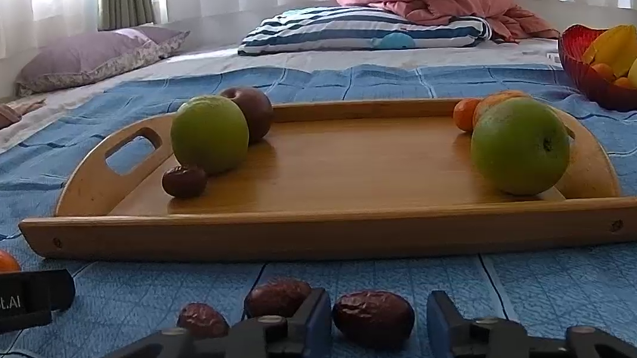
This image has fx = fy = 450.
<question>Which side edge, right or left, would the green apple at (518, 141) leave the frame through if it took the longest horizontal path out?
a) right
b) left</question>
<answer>b) left</answer>
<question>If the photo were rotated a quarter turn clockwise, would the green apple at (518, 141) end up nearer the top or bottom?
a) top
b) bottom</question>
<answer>b) bottom</answer>
